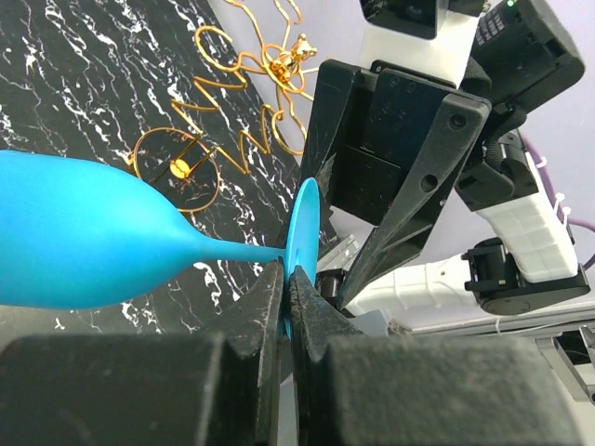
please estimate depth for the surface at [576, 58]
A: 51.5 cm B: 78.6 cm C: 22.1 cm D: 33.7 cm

C: 22.1 cm

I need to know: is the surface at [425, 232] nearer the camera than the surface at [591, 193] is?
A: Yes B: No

A: Yes

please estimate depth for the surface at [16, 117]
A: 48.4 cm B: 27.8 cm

A: 48.4 cm

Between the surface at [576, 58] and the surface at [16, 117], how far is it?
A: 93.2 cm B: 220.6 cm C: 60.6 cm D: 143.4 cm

C: 60.6 cm

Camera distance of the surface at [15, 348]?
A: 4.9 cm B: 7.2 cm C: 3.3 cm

C: 3.3 cm

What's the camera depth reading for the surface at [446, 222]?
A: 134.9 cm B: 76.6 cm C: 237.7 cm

B: 76.6 cm

